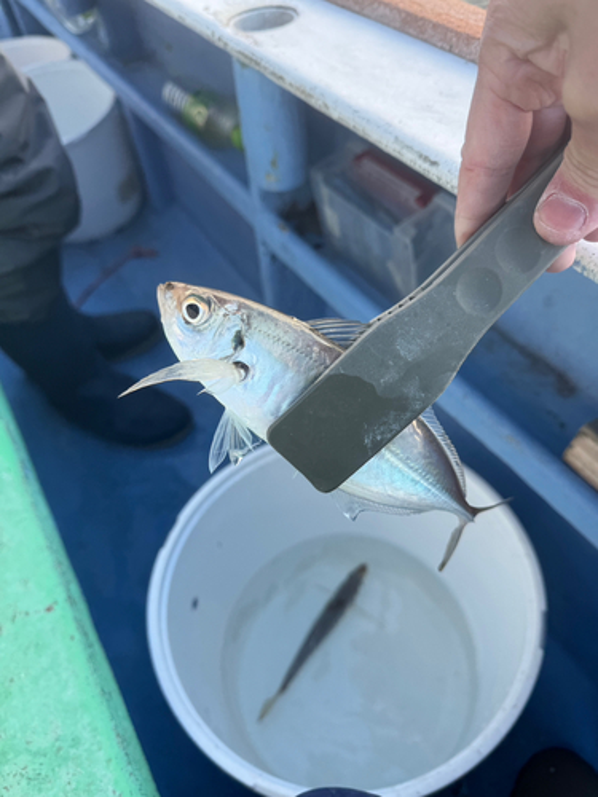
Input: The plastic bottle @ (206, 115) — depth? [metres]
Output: 1.202 metres
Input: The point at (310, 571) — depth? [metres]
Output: 1.237 metres
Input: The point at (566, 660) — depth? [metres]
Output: 1.087 metres
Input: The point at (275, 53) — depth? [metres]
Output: 0.789 metres
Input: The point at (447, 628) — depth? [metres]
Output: 1.120 metres
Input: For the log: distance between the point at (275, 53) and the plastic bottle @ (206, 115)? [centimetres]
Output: 44.5 centimetres
